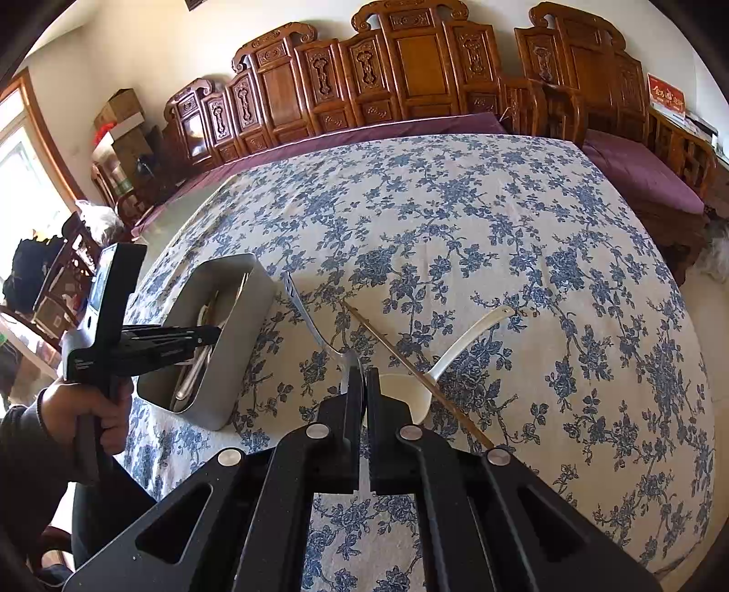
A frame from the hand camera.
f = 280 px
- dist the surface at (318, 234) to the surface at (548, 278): 0.31m
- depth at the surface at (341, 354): 0.25m
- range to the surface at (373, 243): 0.35m
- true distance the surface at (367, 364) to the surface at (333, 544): 0.16m
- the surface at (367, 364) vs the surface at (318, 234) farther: the surface at (318, 234)
